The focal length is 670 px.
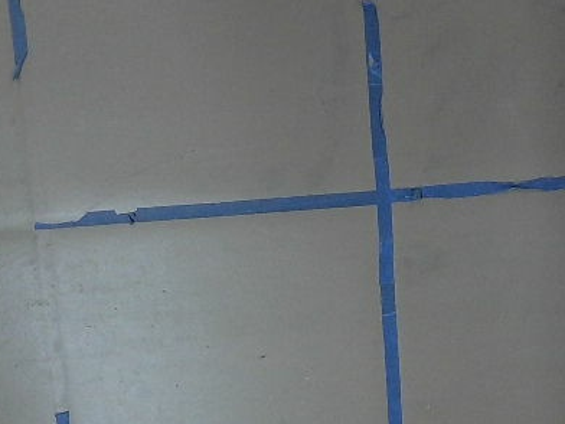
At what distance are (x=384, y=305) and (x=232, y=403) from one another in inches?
5.23

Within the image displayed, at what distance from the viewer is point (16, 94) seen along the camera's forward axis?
482 mm

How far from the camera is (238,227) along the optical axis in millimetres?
479

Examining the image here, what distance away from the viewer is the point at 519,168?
1.533ft

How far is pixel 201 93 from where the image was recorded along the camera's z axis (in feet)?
1.560

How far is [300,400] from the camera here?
48.3cm

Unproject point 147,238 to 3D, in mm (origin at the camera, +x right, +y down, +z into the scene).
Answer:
(-97, 19, 483)

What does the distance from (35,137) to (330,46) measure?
0.712 ft

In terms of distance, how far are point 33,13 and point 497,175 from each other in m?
0.341

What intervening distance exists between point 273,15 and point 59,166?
0.183 m

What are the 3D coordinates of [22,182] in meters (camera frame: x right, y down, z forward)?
(-0.186, -0.021, 0.485)

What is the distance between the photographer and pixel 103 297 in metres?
0.487

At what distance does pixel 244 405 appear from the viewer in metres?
0.486

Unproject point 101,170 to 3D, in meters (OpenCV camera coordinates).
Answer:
(-0.128, -0.029, 0.482)

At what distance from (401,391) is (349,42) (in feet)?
0.819

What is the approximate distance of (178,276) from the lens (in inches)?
19.02

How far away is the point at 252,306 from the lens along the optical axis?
48.2 centimetres
